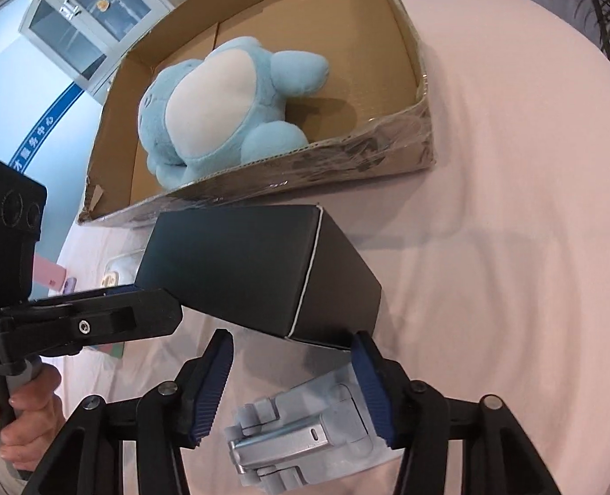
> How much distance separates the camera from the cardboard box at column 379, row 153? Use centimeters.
15.9 centimeters
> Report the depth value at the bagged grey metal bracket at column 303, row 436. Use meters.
0.126 meters
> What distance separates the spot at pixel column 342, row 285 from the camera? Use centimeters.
10.9 centimeters
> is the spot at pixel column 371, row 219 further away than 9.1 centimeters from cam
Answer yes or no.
yes
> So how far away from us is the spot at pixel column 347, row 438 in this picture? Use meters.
0.125 meters
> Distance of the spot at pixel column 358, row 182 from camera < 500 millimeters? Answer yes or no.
yes
